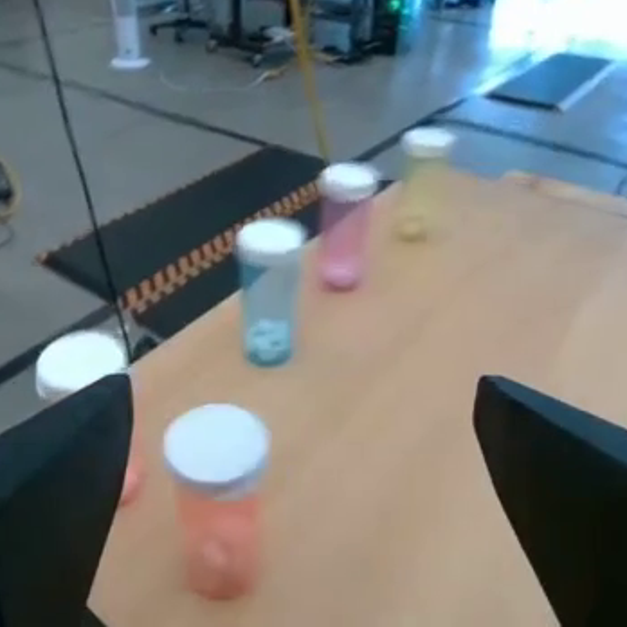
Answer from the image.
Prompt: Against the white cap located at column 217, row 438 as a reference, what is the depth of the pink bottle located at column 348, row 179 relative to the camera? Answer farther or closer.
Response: Farther

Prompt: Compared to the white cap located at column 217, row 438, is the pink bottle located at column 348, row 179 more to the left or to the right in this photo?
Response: Right

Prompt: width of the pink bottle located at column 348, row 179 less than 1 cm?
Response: No

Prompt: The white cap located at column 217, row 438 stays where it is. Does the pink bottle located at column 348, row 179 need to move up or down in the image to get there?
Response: Down

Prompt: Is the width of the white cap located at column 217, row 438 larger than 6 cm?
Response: No

